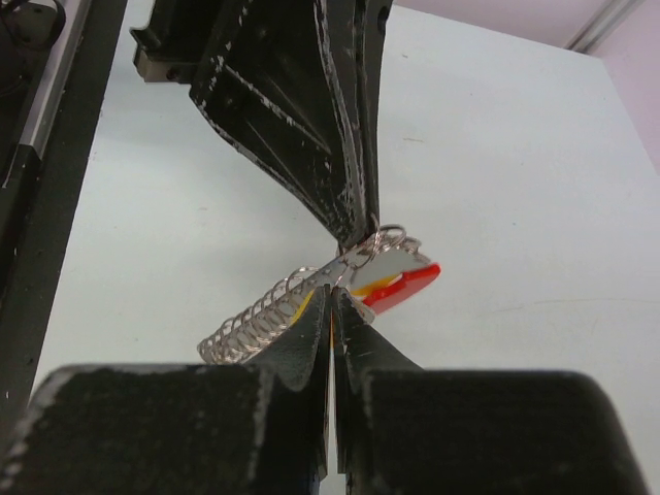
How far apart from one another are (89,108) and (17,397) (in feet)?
0.823

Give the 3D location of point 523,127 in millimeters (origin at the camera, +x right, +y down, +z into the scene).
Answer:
(244, -159, 518)

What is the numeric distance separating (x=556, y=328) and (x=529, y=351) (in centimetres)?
4.5

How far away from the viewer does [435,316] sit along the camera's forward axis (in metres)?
0.361

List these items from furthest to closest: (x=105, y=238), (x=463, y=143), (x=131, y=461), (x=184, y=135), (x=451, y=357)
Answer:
(x=463, y=143) → (x=184, y=135) → (x=451, y=357) → (x=105, y=238) → (x=131, y=461)

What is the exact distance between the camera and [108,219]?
321mm

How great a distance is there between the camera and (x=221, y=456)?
30 mm

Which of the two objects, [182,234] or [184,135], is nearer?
[182,234]

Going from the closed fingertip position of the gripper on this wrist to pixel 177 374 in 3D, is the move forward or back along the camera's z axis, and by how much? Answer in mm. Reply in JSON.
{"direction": "back", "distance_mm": 115}

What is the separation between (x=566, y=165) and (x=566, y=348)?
0.809 ft

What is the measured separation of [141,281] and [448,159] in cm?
33.6

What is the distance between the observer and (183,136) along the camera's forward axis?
1.223 ft

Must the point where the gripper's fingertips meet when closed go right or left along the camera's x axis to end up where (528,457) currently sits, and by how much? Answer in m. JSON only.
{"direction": "right", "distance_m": 0.016}

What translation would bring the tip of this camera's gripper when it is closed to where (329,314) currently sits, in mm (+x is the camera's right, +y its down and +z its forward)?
(0, 1, -34)

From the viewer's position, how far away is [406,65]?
1.662 feet

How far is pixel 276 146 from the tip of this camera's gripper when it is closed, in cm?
6.1

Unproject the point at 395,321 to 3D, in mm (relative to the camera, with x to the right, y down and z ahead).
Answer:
(52, 61, 349)

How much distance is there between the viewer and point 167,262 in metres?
0.317

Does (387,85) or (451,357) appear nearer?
(451,357)

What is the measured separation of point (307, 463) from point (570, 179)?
53.9cm

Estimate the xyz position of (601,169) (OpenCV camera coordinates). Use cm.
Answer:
(35.1, -10.6, 52.4)

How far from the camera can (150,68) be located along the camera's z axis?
0.462 feet

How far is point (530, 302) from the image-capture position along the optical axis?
0.397 metres

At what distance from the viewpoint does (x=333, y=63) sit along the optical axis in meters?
0.128

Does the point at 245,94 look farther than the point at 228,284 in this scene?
No

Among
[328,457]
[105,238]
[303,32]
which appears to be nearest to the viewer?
[328,457]

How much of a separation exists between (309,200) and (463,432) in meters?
0.133
